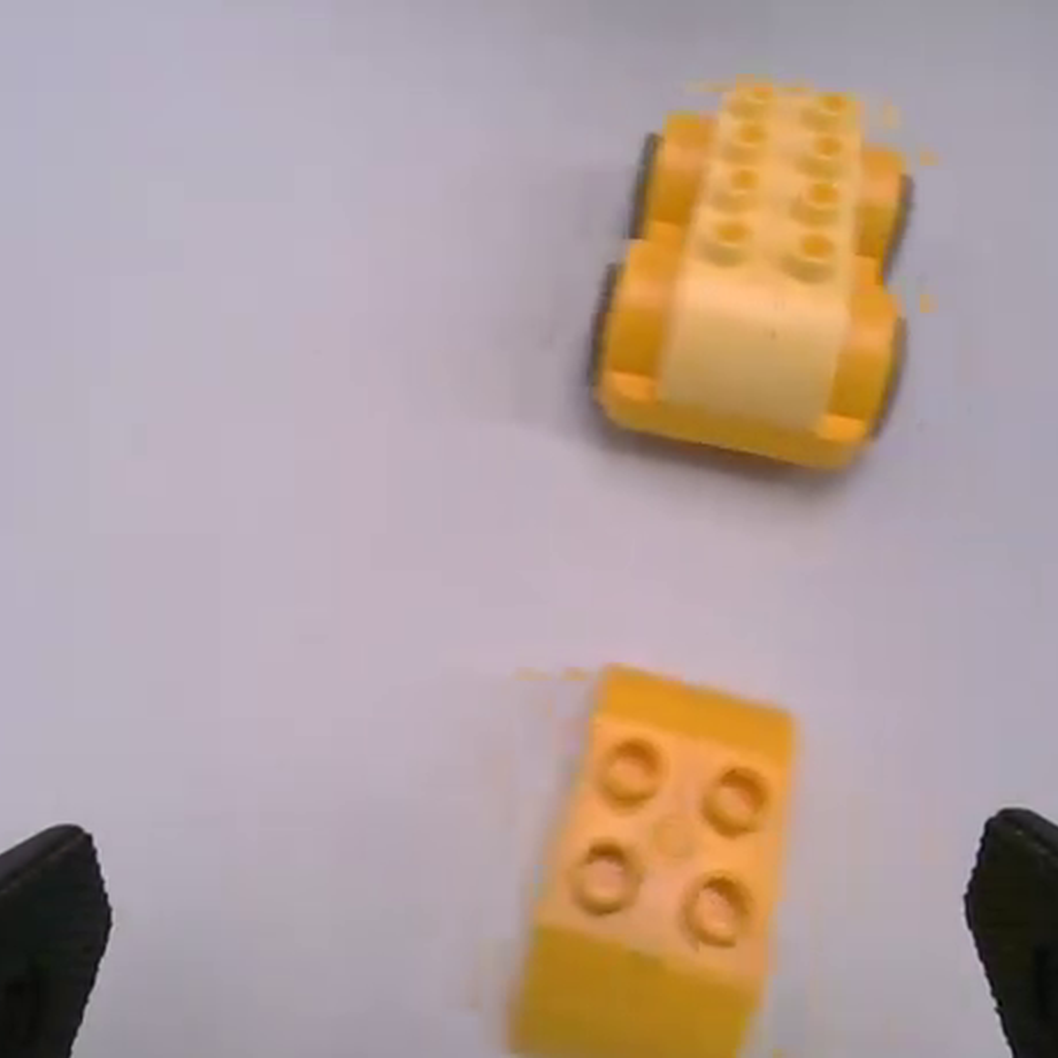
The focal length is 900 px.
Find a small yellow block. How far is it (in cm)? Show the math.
Position in the image: (645, 964)
Edge pixels: (547, 855), (771, 908)
Apparent size = sqrt((771 - 547)^2 + (908 - 855)^2) = 230 px
Actual size: about 3.2 cm
Distance = focal length * actual size / apparent size = 900 * 3.2 / 230 = 12.5 cm
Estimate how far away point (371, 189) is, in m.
0.24
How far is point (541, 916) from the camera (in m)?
0.13
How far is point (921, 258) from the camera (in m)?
0.23
